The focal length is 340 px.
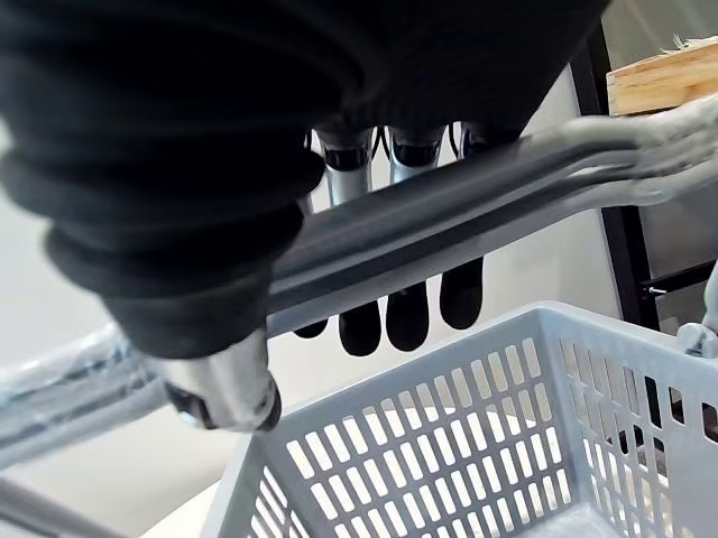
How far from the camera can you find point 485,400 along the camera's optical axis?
11.19 inches

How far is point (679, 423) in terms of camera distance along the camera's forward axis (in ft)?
0.610

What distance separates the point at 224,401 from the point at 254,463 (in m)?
0.200

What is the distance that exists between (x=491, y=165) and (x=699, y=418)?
20.5 centimetres

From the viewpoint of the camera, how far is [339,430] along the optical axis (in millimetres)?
281

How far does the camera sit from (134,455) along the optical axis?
486mm

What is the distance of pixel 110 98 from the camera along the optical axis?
37 millimetres

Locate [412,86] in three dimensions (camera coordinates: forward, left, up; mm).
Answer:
(63, -11, 36)

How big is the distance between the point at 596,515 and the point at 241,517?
11.08 inches

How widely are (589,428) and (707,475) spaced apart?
0.082 meters

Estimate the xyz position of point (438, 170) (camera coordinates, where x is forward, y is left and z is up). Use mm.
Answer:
(76, -19, 25)

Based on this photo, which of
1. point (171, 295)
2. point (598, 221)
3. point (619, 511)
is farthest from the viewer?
point (598, 221)

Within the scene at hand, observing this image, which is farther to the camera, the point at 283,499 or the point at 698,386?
the point at 283,499

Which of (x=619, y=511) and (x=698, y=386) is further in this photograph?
(x=619, y=511)

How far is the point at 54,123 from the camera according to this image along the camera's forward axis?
1.51 inches

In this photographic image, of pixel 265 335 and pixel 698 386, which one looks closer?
pixel 265 335

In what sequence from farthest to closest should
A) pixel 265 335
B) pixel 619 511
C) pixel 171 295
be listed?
1. pixel 619 511
2. pixel 265 335
3. pixel 171 295

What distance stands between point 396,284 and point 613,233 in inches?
22.97

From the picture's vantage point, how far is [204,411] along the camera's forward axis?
0.230ft

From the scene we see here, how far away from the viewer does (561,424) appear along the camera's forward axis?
0.277 metres

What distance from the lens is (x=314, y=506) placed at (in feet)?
0.907

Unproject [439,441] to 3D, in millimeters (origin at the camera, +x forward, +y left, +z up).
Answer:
(314, -81, -147)

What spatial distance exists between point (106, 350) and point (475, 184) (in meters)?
0.083
